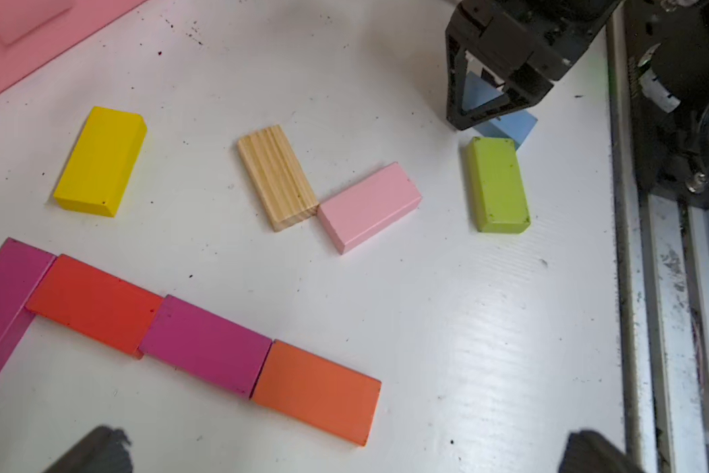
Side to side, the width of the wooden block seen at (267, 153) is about 2.9 centimetres.
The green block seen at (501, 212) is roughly 3.4 centimetres across.
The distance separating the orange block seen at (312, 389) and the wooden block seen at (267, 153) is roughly 13.0 centimetres.
